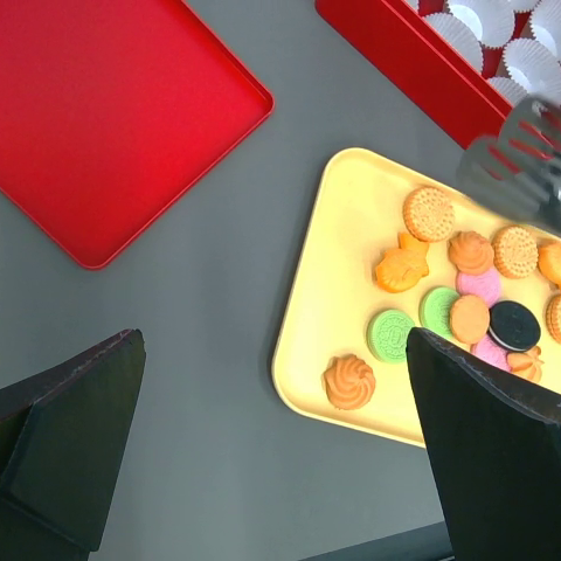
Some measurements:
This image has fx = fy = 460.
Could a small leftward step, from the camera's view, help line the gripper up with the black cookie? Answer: No
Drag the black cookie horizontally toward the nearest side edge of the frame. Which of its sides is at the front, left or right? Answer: Right
